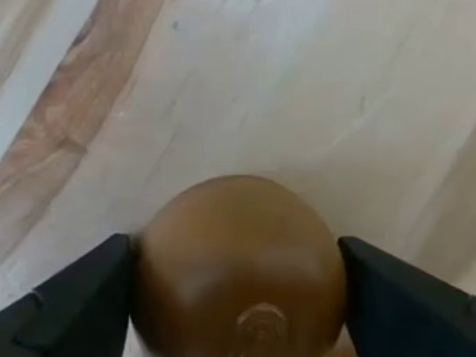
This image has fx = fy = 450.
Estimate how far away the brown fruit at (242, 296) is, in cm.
9.1
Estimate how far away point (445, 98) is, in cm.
11.2
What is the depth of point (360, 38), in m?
0.11
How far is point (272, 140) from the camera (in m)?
0.11
